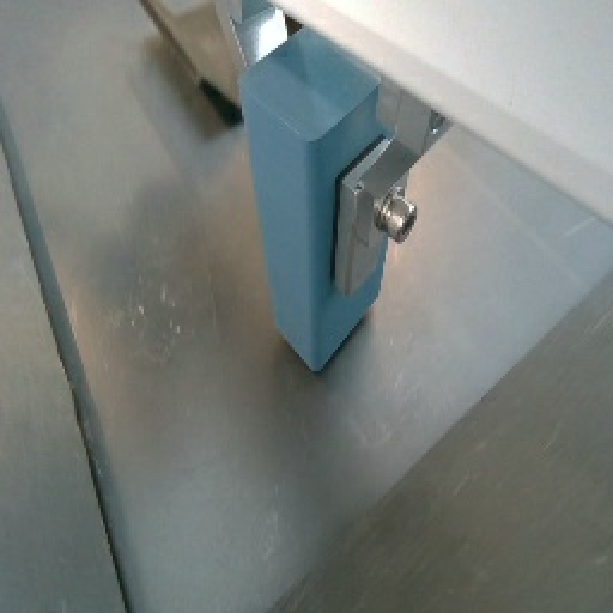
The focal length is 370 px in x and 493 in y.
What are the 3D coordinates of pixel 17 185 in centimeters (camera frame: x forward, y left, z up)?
(24.6, 18.7, 6.0)

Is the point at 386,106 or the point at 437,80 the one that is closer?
the point at 437,80

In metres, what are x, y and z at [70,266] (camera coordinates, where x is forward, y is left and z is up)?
(0.217, 0.134, 0.017)

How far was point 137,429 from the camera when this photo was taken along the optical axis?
0.177 meters

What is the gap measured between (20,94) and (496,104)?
1.143 ft

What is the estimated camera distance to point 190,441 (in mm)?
174

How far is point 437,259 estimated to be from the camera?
0.214 meters

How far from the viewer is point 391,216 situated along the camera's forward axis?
0.118 metres

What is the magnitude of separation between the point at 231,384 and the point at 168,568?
65 mm

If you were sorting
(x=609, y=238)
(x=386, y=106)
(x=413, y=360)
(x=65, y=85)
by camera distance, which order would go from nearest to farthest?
1. (x=386, y=106)
2. (x=413, y=360)
3. (x=609, y=238)
4. (x=65, y=85)

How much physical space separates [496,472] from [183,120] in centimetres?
25.3

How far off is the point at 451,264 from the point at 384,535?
12.3 cm

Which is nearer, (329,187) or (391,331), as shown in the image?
(329,187)

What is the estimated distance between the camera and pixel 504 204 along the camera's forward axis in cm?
23.1

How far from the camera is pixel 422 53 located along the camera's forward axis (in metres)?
0.070

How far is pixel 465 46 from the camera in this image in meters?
0.065

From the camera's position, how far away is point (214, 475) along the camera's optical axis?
6.61 inches

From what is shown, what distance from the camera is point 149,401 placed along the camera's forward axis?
183 mm

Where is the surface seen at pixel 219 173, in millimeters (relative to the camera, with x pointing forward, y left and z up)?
(246, 53, 66)

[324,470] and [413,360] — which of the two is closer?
[324,470]

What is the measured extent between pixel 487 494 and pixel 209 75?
24.1cm

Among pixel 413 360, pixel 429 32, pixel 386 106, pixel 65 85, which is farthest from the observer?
pixel 65 85

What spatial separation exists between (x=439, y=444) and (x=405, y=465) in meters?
0.017
